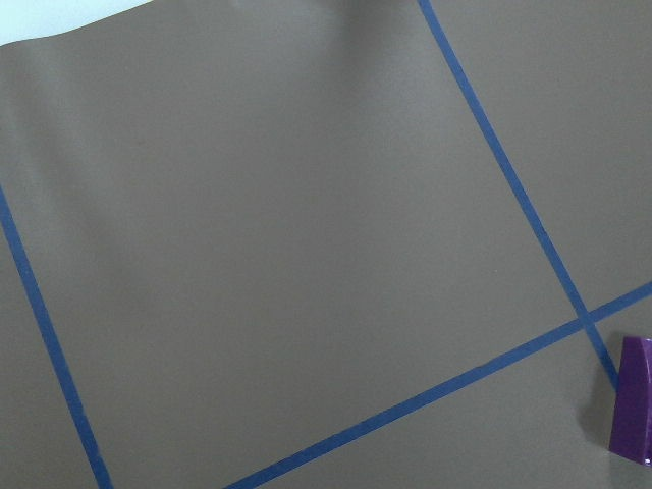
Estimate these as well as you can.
From where the picture was taken, the surface at x=7, y=466 is about 14 in away.
The actual distance between the surface at x=381, y=103 and the surface at x=638, y=50 is close to 10 in.
The surface at x=409, y=68 lies at roughly 17 in from the camera.
Along the camera's viewing axis, the surface at x=514, y=101 is 17 in out.
The surface at x=638, y=50 sits 17 in from the camera.
The camera is separated from the surface at x=582, y=68 by 17 in.
The straight-line distance between the surface at x=330, y=317 and the surface at x=409, y=68 is 9 in.
